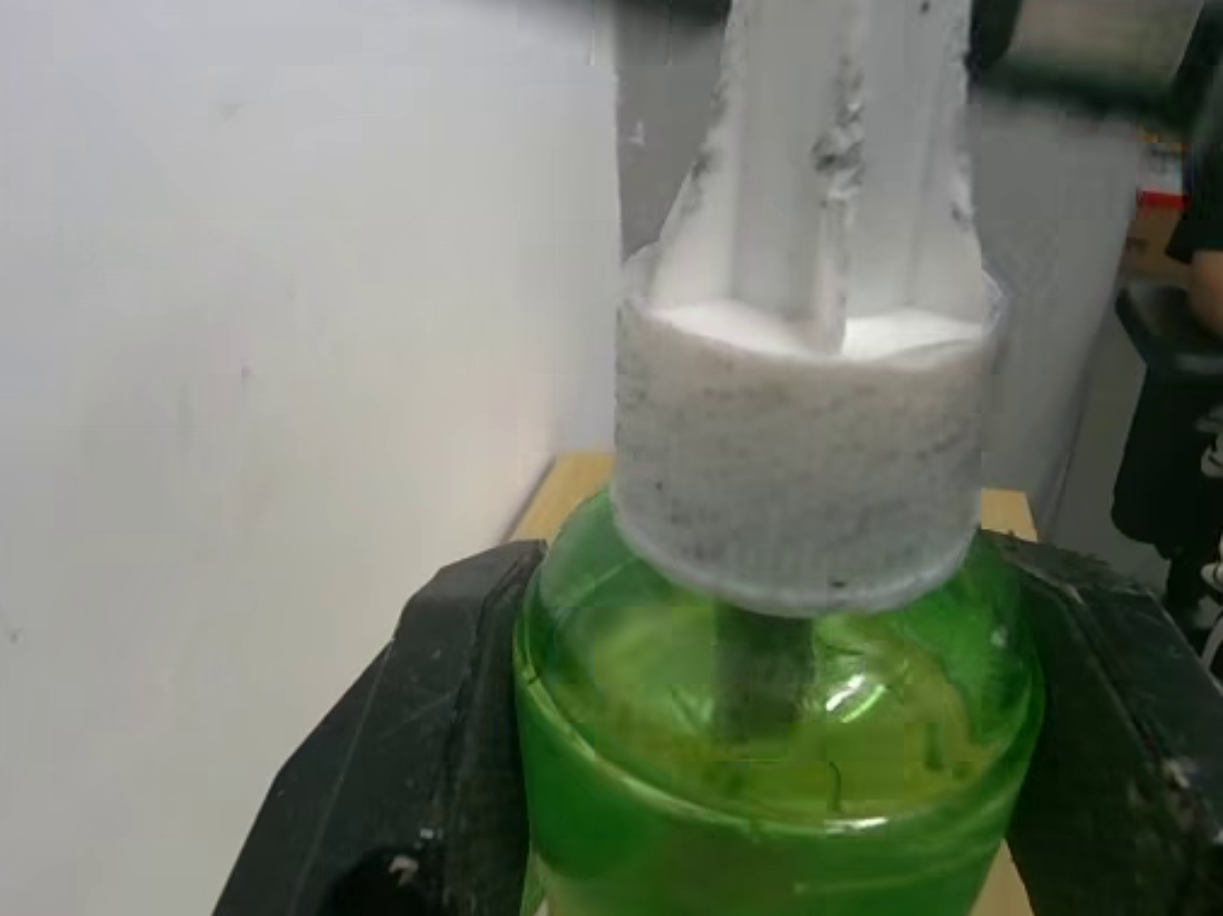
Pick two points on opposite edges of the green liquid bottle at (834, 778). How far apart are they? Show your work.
True size ≈ 3.6 cm
Edge pixels: (523, 742), (1013, 799)
Size in the image = sqrt((1013 - 523)^2 + (799 - 742)^2) = 493 px
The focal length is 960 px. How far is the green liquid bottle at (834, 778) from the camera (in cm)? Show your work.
Distance = focal length * true size / size in the image = 960 * 3.6 / 493 = 7.0 cm
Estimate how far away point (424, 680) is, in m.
0.068
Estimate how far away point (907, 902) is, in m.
0.069
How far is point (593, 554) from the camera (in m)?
0.073
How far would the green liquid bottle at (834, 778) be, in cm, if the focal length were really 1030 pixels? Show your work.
Distance = focal length * true size / size in the image = 1030 * 3.6 / 493 = 7.5 cm
